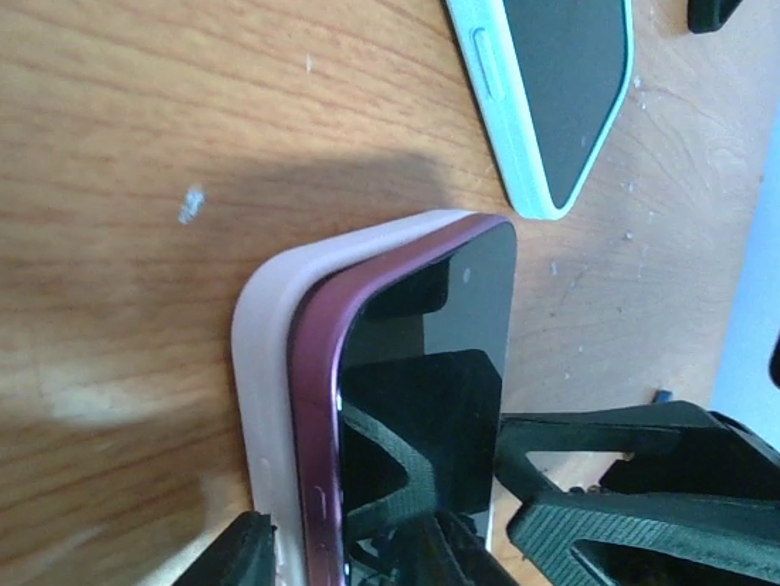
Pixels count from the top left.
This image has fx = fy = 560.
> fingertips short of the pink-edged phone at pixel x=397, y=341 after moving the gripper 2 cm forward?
No.
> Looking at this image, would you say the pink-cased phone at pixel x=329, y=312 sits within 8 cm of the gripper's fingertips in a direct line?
Yes.
